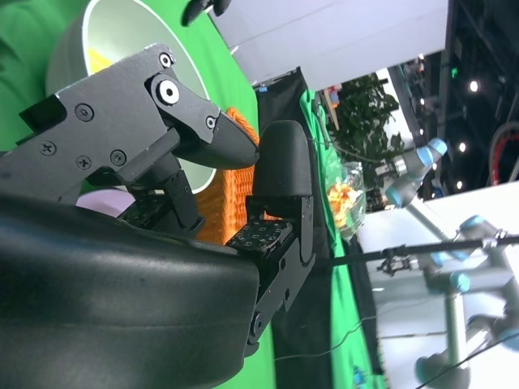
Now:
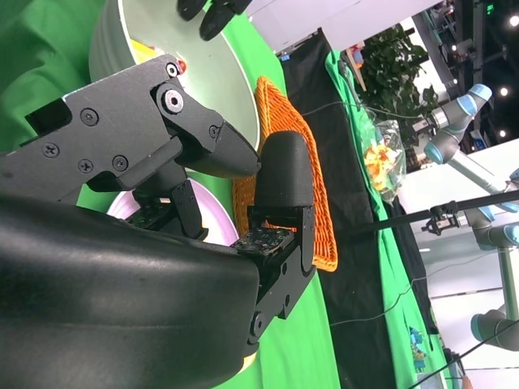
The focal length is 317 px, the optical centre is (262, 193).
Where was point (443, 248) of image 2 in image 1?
[394, 289]
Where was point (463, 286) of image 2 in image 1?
[411, 328]
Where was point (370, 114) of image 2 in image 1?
[338, 153]
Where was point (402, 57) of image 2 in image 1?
[375, 104]
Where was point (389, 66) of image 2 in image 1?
[363, 110]
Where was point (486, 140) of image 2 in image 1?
[445, 189]
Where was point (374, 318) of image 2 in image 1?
[319, 355]
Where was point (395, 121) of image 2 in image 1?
[359, 164]
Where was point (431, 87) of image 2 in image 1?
[398, 134]
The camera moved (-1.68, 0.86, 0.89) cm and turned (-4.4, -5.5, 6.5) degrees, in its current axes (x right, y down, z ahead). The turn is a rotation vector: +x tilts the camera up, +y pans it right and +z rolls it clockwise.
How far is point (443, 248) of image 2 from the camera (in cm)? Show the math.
Match in image 1: (394, 289)
Lens distortion: small
Without the rotation = (394, 289) rotated by (4.4, 5.5, -6.5) degrees = (437, 249)
Parallax in x = 437 - 443 = -6 px, too small to triangulate
Depth by eye ≈ 141.2 cm
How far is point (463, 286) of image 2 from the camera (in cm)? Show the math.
Match in image 1: (411, 328)
Lens distortion: small
Without the rotation = (411, 328) rotated by (4.4, 5.5, -6.5) degrees = (459, 287)
Parallax in x = 459 - 463 = -4 px, too small to triangulate
Depth by eye ≈ 150.0 cm
